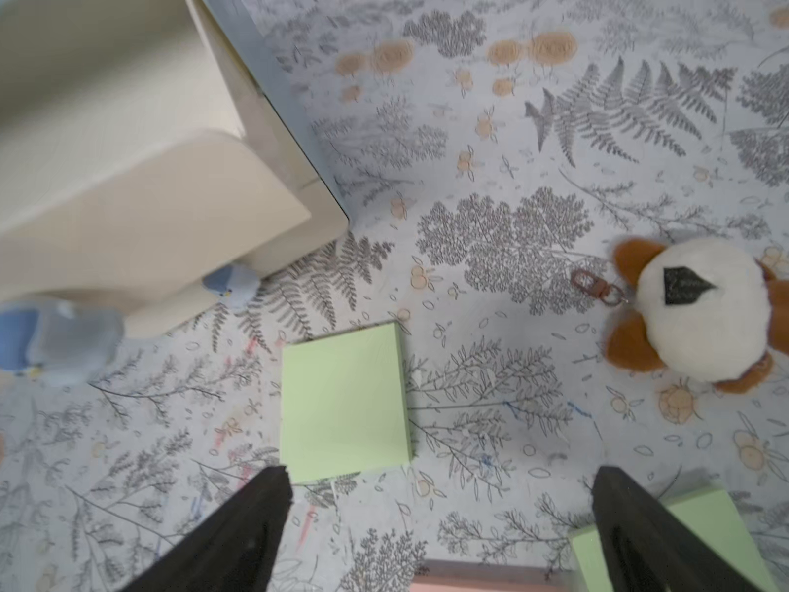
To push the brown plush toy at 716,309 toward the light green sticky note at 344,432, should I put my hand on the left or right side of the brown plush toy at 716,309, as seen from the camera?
right
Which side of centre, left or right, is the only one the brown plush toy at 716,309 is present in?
right
